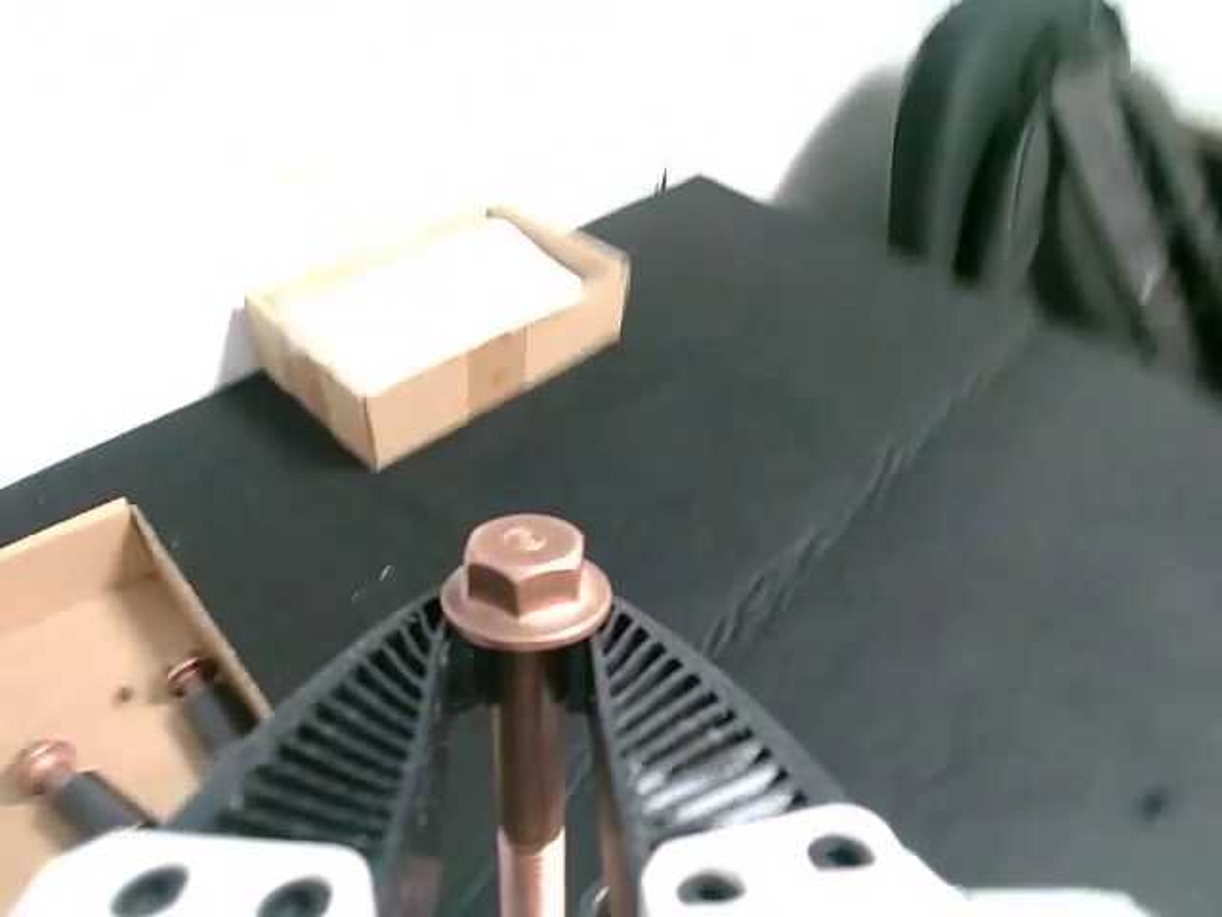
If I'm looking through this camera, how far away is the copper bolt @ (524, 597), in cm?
About 10.8 cm.
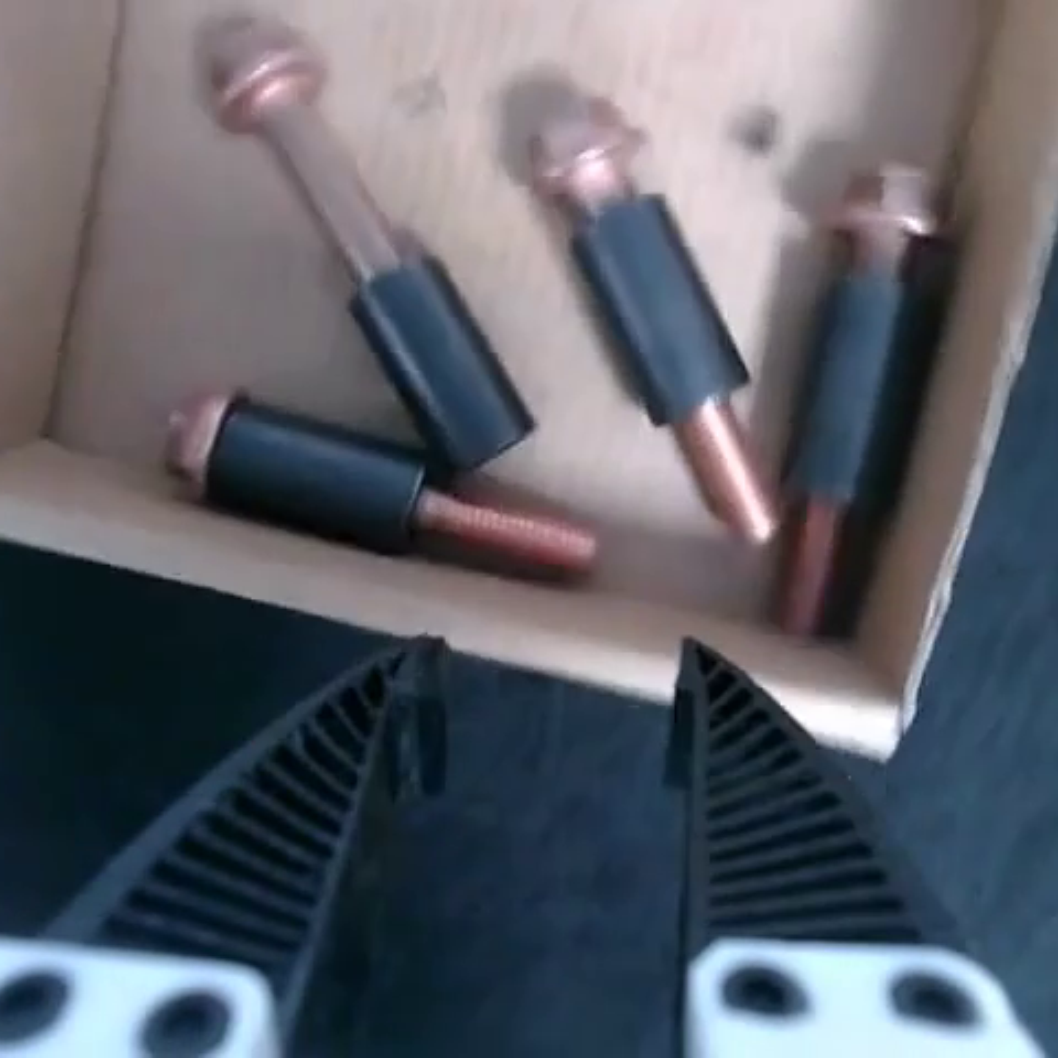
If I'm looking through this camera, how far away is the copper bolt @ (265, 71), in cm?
About 17.7 cm.
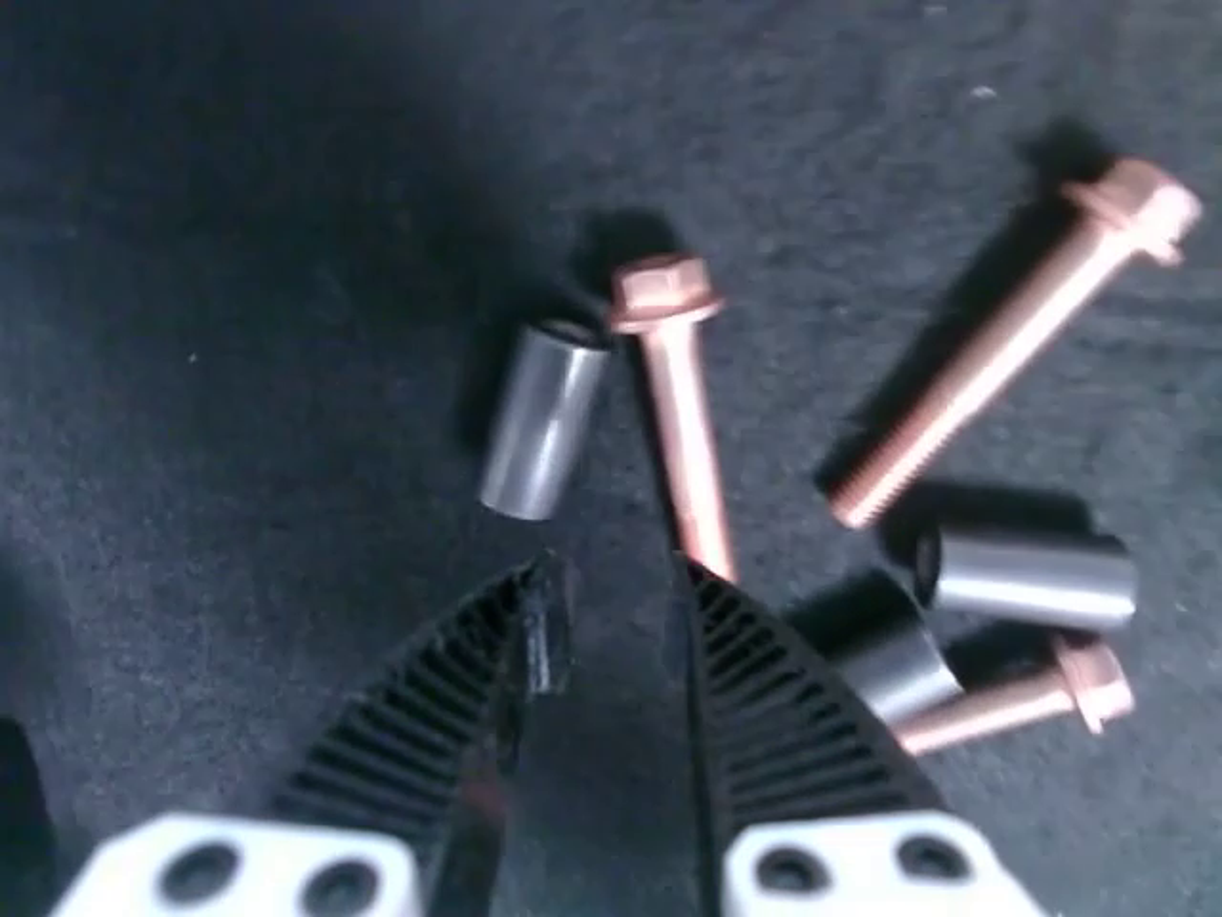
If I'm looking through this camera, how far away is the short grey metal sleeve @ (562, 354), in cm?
About 16.6 cm.
